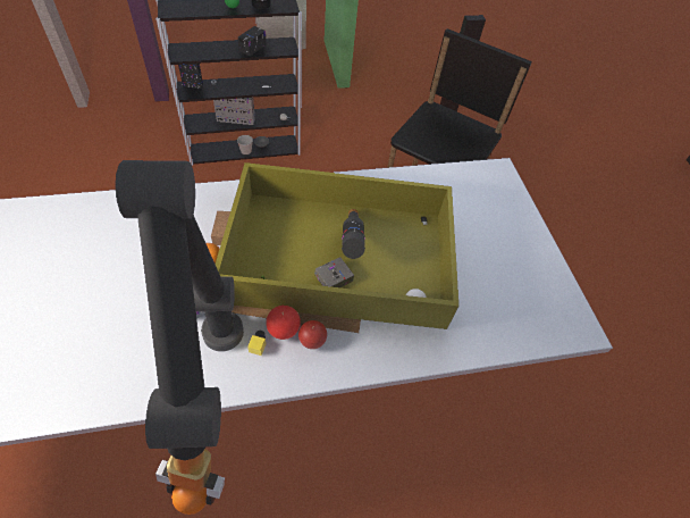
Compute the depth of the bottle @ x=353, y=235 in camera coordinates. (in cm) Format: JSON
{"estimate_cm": 128}
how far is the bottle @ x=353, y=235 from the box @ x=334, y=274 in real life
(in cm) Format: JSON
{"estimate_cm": 12}
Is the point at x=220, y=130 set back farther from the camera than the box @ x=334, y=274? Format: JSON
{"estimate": true}
